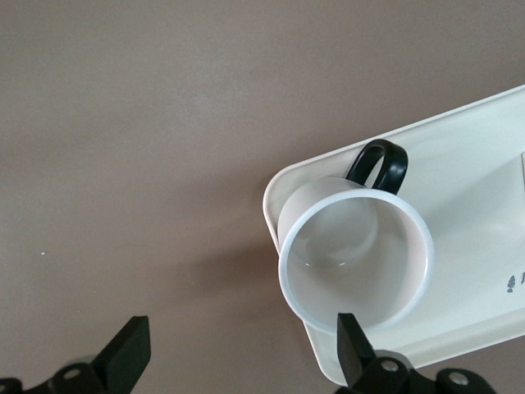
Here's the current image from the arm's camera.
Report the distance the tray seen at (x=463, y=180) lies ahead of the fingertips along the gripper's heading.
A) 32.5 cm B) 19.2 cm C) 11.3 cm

C

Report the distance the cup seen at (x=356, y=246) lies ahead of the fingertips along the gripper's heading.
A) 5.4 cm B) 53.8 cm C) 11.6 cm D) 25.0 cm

C

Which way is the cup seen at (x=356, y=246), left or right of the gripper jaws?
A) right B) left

A

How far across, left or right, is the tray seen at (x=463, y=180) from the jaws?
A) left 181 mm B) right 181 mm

B

